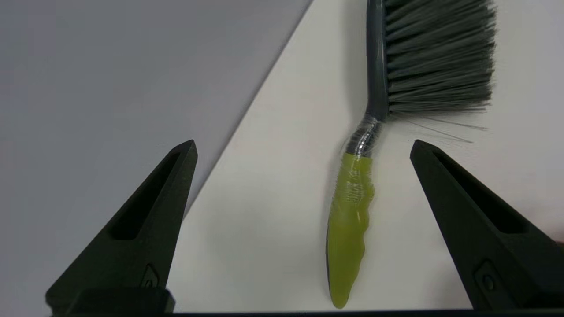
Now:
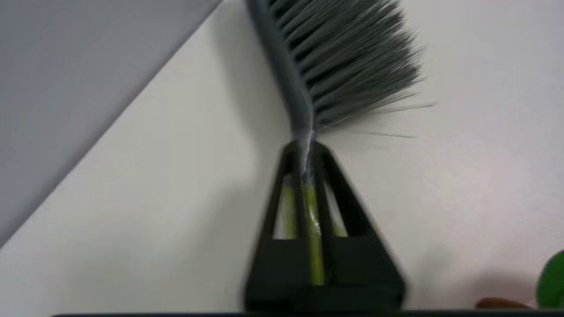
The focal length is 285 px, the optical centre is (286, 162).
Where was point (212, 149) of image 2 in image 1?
[318, 125]
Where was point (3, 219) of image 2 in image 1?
[197, 179]
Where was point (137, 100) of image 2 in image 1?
[261, 91]
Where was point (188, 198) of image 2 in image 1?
[304, 163]
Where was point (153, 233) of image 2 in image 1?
[283, 188]
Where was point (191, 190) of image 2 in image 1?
[306, 157]
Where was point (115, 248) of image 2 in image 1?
[259, 198]
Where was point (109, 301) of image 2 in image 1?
[260, 231]
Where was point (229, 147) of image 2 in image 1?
[331, 122]
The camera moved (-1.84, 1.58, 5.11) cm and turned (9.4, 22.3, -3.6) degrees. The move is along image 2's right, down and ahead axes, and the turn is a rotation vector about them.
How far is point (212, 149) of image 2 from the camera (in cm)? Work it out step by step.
In image 1: (318, 125)
Lens distortion: small
Without the rotation = (318, 125) rotated by (-9.4, -22.3, 3.6) degrees = (206, 171)
Shift in y = 171 − 149 = 22 px
Pixels from centre = 171 − 162 = 9 px
Depth = (focal length × move down − pixels from centre × move ahead) / shift = (285 × 1.58 − 9 × 5.11) / 22 = (450.3 − 45.99) / 22 = 404.31 / 22 = 18.4 cm
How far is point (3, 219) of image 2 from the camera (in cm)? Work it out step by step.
In image 1: (197, 179)
Lens distortion: small
Without the rotation = (197, 179) rotated by (-9.4, -22.3, 3.6) degrees = (42, 226)
Shift in x = 42 − 3 = 39 px
Pixels from centre = 42 − 286 = -244 px
Depth = (focal length × move right − pixels from centre × move ahead) / shift = (285 × (-1.84) − (-244) × 5.11) / 39 = (-524.4 − (-1246.84)) / 39 = 722.44 / 39 = 18.5 cm
